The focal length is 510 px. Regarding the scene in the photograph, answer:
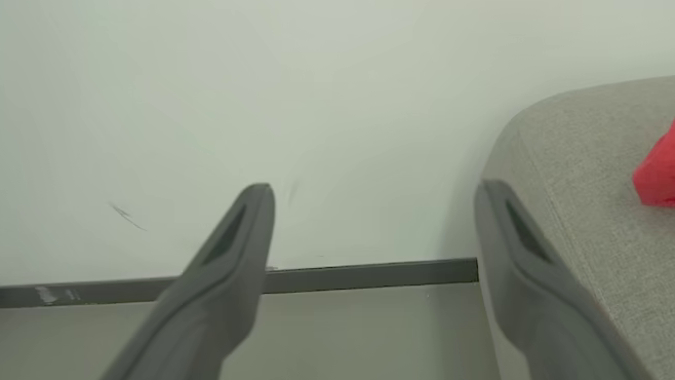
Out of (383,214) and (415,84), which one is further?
(383,214)

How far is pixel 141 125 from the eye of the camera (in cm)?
66.7

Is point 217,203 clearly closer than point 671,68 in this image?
No

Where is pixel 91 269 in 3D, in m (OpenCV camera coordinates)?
(-0.395, 0.128, 0.830)

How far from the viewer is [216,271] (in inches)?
3.35

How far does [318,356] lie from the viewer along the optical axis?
0.709m

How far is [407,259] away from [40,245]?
57.5cm

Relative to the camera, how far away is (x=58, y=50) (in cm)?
61.8

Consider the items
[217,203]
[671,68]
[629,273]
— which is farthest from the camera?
[217,203]

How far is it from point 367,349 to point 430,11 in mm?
446

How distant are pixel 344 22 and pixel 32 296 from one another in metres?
0.718

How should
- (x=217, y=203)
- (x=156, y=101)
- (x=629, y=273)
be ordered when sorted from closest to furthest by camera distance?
(x=629, y=273), (x=156, y=101), (x=217, y=203)

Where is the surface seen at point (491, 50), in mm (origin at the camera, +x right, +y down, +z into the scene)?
(170, -152, 551)

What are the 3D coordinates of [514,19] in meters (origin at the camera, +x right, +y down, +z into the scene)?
(0.187, -0.179, 0.527)

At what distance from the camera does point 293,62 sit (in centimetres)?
58.9

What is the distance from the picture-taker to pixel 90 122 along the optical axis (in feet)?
2.205

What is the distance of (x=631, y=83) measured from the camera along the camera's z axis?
0.482 metres

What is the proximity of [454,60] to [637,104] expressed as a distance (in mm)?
199

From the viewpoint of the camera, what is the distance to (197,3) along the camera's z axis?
1.848ft

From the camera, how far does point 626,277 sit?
29.3 centimetres

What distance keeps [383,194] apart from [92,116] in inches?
15.52

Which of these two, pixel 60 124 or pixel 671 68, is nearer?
pixel 671 68

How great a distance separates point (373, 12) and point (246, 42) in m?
0.150
